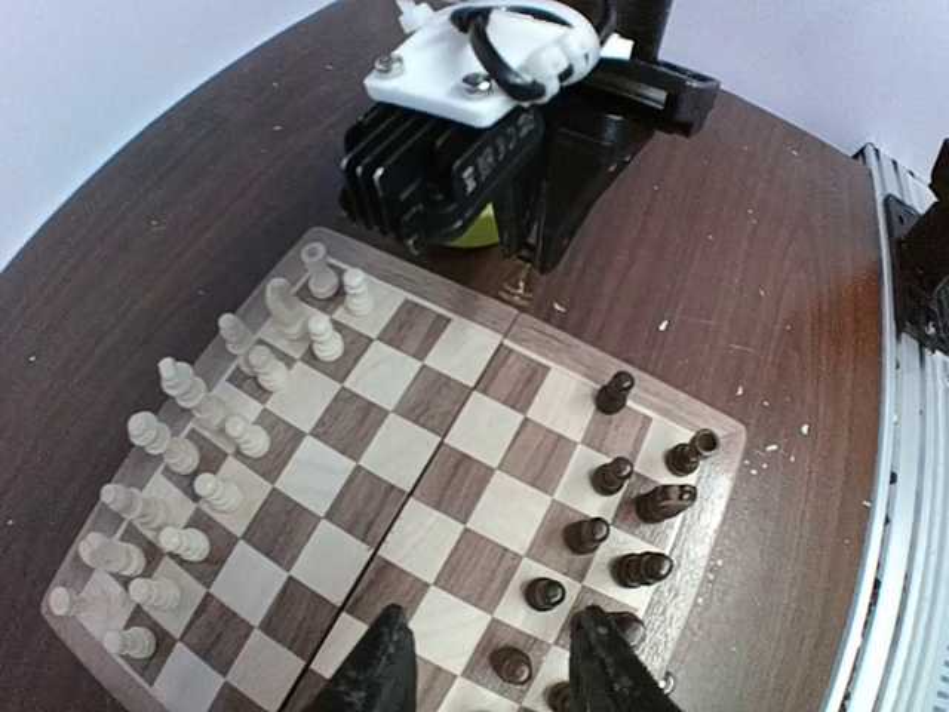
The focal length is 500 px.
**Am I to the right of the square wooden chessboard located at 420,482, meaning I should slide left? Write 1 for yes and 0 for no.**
1

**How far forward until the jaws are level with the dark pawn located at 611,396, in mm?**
145 millimetres.

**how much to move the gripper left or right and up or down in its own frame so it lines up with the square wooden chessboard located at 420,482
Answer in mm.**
34 millimetres to the left / 53 millimetres down.

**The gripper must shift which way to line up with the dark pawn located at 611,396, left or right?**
Right.

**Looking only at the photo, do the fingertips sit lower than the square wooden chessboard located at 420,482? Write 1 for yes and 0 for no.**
1.

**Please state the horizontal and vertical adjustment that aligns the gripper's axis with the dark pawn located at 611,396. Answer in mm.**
56 millimetres to the right / 21 millimetres down.

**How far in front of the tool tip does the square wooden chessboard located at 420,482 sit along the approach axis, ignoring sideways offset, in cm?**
12.0 centimetres.

